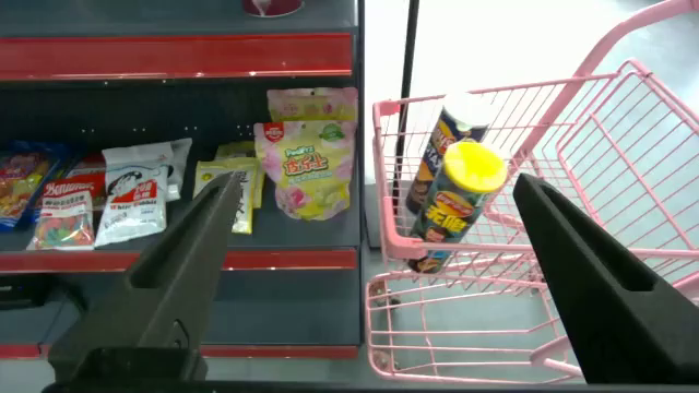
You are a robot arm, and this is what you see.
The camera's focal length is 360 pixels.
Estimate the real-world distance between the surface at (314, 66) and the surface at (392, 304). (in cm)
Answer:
85.5
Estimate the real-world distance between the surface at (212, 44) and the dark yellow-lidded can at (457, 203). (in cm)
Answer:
30.9
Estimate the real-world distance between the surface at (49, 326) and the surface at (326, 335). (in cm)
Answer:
76.2
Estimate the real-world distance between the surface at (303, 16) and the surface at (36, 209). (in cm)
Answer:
72.9
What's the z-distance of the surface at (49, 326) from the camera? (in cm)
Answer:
98.2
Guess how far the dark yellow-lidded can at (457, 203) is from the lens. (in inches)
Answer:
16.0
